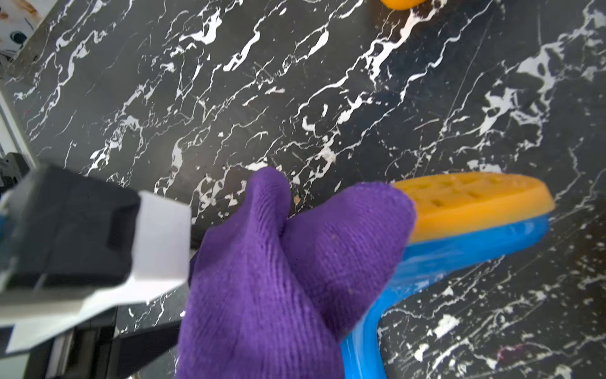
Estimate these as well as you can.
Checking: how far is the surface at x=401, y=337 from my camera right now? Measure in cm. Approximately 17.4 cm.
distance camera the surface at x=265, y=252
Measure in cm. It's about 6.5 cm away.
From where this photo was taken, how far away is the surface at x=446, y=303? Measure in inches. Roughly 6.6 in.
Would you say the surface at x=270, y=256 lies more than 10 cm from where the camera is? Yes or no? no
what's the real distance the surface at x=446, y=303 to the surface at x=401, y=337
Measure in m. It's about 0.044 m.
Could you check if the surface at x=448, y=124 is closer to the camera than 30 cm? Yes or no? yes
